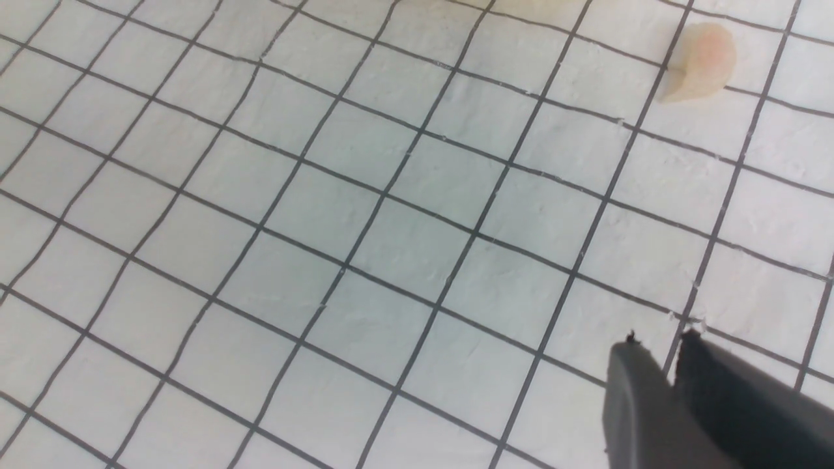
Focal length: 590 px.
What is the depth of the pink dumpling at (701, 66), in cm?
28.1
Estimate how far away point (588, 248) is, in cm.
27.0
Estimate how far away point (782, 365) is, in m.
0.243
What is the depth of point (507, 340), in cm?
25.7
